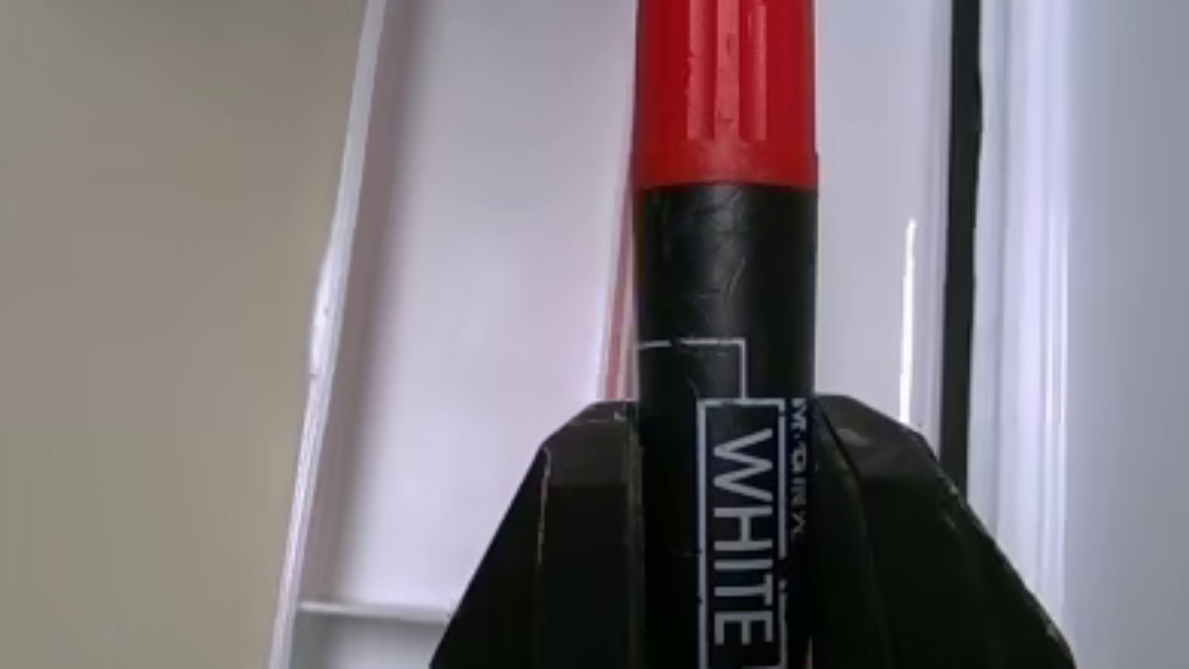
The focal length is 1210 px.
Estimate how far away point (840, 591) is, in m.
0.097
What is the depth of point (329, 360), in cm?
15.5
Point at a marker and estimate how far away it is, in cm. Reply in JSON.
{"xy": [722, 138], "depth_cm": 10.9}
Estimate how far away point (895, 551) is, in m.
0.092
